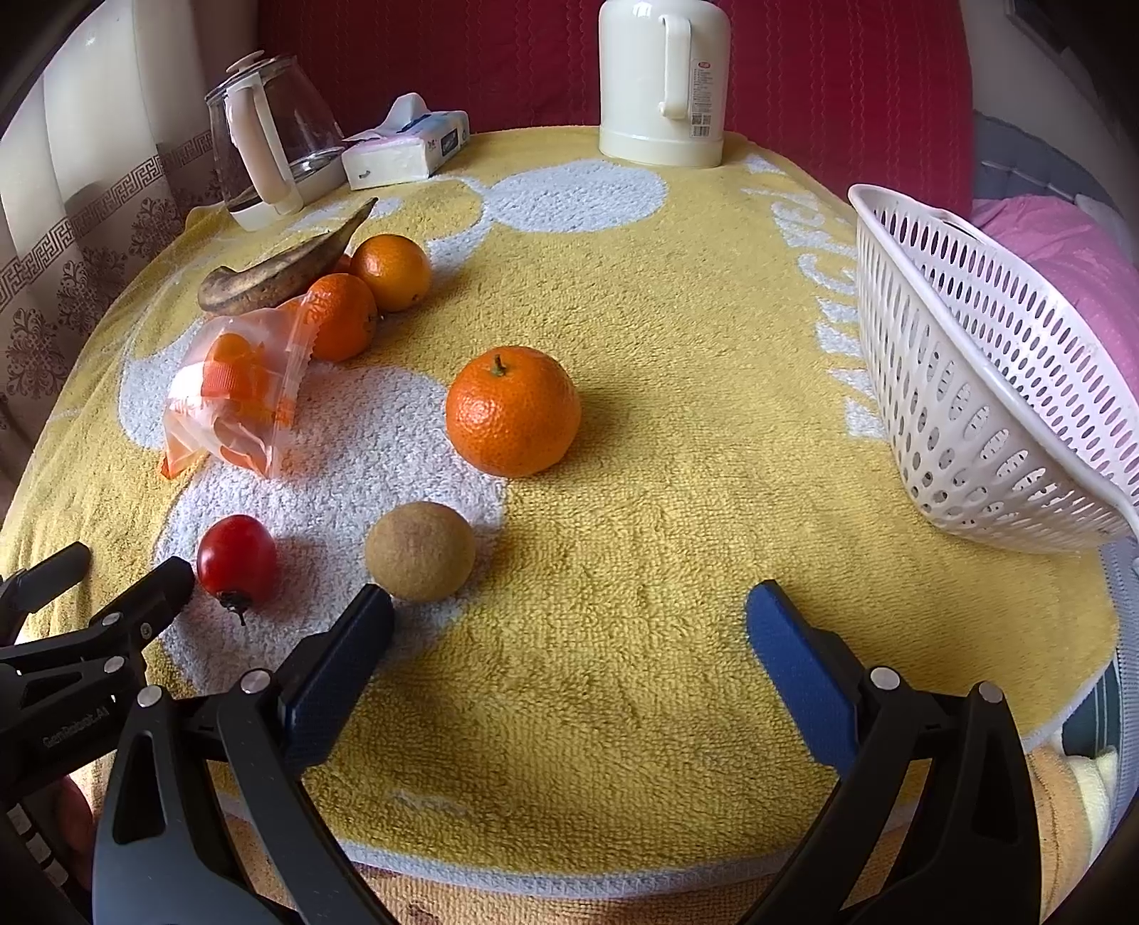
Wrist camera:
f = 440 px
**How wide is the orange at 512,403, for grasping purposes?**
Looks like 3.8 cm.

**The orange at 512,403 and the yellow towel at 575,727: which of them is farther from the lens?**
The more distant is the orange.

